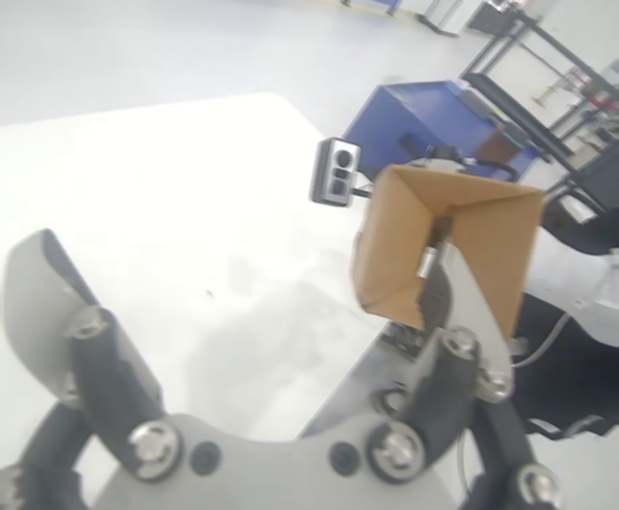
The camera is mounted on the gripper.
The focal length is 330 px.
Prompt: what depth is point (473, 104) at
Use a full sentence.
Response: Point (473, 104) is at a depth of 43.8 inches.

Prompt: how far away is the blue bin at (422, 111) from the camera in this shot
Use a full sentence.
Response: From the lens, the blue bin at (422, 111) is about 32.7 inches away.

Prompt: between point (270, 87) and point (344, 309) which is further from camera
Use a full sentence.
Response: Comparing point (344, 309) and point (270, 87), the more distant object is point (270, 87).

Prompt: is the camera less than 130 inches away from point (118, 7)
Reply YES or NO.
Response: YES

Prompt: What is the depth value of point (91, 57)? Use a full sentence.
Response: From the lens, point (91, 57) is about 60.9 inches away.

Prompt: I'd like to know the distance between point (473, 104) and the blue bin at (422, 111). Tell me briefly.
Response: Straight-line distance, point (473, 104) to the blue bin at (422, 111): 16.3 inches.

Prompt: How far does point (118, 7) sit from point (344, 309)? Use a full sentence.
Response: A string stretched from point (344, 309) to point (118, 7) would measure 101.8 inches.

